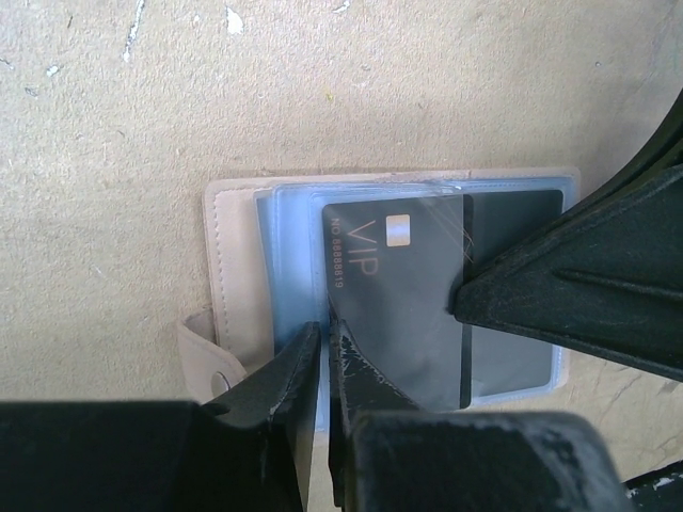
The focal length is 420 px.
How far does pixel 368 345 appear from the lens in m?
0.153

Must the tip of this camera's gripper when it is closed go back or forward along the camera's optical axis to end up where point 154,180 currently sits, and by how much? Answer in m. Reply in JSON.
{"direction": "back", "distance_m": 0.019}

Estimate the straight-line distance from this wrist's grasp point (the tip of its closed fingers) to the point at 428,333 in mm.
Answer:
40

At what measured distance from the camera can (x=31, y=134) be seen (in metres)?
0.116

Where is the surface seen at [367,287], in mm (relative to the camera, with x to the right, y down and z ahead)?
(7, 10, 149)

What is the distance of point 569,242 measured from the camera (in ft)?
0.434

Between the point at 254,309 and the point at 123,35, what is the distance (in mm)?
93

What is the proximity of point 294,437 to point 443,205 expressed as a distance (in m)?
0.106

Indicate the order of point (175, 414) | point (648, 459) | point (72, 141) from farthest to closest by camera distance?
point (648, 459) > point (72, 141) > point (175, 414)

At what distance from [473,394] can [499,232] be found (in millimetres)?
67

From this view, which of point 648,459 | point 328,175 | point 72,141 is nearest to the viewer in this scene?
point 72,141

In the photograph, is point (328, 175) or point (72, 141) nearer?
point (72, 141)

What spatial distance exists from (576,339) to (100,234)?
6.09 inches

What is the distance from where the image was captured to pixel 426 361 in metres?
0.160

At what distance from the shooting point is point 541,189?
0.547 ft

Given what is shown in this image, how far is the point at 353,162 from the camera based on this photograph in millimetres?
149

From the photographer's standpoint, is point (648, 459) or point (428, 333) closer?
point (428, 333)

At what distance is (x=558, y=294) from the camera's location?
13.6 cm

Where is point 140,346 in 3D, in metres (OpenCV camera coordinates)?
(-0.068, 0.029, 0.136)

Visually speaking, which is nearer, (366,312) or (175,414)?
(175,414)

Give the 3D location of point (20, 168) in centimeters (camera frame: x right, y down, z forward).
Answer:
(-9.3, -2.6, 11.7)

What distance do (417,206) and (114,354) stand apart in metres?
0.114

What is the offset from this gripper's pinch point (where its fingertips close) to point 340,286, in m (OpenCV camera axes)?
(0.006, -0.015, -0.001)

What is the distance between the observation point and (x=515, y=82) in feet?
0.545

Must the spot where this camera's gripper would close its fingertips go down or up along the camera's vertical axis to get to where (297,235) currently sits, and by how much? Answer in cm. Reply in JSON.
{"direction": "up", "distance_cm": 3.3}

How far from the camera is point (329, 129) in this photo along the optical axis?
144 mm

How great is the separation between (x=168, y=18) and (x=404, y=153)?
0.289 ft
